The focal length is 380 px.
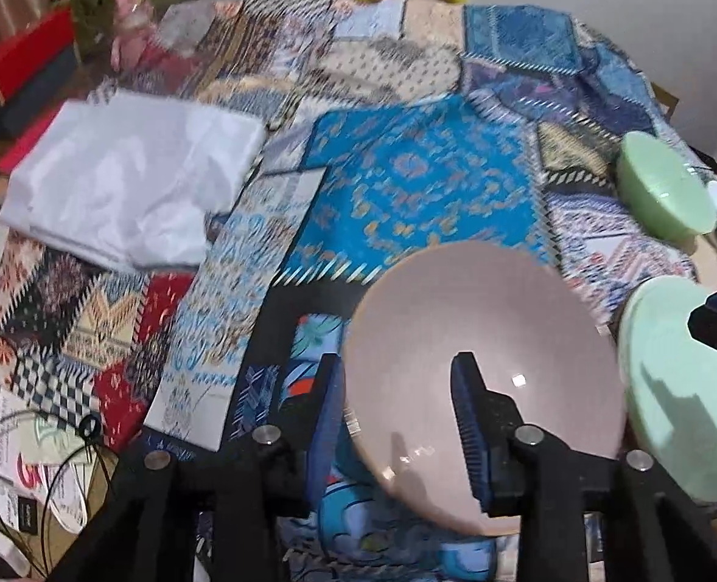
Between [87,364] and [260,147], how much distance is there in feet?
1.212

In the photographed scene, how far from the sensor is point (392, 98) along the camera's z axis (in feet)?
1.668

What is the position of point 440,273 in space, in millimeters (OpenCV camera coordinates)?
(44, -9, 198)

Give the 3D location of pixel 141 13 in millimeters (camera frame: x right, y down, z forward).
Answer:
(-511, -596, 554)

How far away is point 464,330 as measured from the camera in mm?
197

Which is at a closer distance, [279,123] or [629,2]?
[279,123]

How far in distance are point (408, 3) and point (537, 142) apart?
584 millimetres

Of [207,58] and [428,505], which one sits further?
[207,58]

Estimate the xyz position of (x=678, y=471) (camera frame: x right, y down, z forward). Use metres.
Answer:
(0.206, 0.127, 0.157)

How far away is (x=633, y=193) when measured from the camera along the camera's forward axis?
0.967 feet

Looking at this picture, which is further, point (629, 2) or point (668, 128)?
point (629, 2)

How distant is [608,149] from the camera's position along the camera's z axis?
1.131ft

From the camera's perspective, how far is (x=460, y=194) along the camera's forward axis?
0.303 meters

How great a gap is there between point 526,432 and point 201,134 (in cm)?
54.5

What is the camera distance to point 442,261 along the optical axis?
0.653 ft

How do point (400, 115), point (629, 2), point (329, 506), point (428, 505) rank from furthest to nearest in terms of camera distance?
point (629, 2)
point (400, 115)
point (329, 506)
point (428, 505)

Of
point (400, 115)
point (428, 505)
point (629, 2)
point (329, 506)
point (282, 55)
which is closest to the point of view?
point (428, 505)

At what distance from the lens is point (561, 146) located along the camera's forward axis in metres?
0.356

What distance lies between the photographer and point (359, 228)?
0.882 ft

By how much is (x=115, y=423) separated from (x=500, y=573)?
14.22 inches

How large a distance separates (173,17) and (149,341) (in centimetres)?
71.5

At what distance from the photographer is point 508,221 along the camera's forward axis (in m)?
0.295

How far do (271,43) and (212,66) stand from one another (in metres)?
0.164
